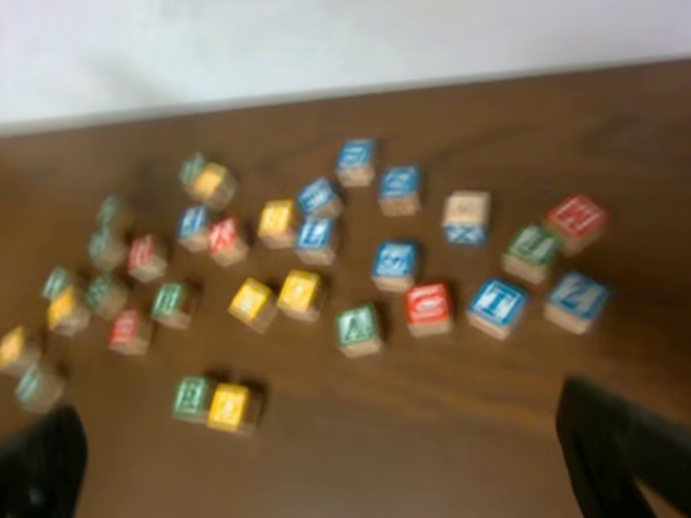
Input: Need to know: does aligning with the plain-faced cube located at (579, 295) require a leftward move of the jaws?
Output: no
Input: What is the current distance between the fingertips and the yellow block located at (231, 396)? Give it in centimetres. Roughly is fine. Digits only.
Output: 32
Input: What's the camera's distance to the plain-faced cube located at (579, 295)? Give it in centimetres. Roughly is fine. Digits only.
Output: 33
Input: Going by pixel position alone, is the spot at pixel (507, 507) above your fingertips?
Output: no
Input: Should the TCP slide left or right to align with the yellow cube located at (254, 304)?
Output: left
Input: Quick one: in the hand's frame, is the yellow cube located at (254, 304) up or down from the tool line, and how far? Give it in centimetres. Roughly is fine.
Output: 15 down
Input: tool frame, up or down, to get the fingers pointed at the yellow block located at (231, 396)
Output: down
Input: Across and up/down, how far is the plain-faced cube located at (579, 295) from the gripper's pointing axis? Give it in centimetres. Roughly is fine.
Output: 19 right; 9 down
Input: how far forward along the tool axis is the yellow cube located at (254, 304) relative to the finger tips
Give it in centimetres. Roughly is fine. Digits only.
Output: 30
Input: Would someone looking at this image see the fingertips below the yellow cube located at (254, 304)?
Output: yes
